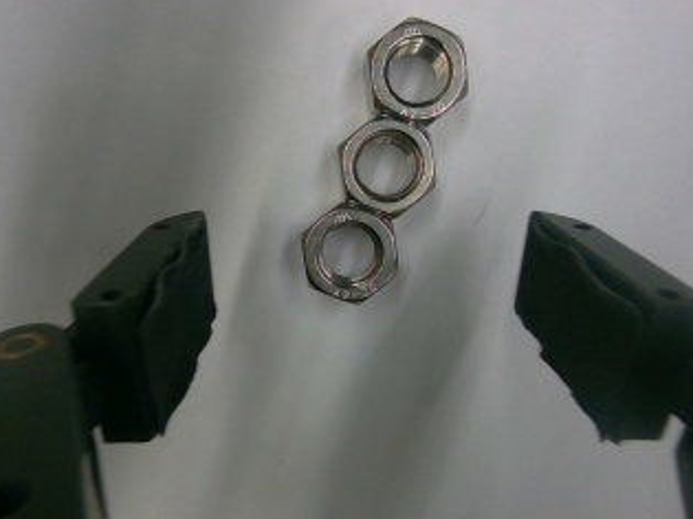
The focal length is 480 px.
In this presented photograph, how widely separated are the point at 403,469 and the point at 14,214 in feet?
0.398

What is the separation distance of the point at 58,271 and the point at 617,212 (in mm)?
145

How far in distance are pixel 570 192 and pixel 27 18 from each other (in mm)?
141

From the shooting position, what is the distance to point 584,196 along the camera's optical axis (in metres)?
0.124

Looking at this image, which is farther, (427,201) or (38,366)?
(427,201)

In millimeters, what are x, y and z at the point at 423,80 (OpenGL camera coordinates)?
(18, 43, -115)

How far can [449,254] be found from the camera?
0.407ft

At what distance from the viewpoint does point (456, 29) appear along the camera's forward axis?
117 mm

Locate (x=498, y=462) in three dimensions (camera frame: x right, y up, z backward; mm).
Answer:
(42, -56, -132)

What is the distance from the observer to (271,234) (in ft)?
0.398

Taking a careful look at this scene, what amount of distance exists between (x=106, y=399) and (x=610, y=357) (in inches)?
3.11

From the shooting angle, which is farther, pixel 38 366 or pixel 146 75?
pixel 146 75

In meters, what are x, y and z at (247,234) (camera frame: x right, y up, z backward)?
(-0.025, 0.006, -0.121)

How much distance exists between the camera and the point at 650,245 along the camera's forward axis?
127mm

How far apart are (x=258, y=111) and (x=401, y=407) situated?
3.37 inches

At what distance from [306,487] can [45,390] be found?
0.087 metres

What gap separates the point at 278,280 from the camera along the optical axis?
0.123 meters

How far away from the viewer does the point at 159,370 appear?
0.248ft

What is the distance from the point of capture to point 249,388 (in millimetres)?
126

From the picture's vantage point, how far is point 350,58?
117mm

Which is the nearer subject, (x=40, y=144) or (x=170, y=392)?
(x=170, y=392)
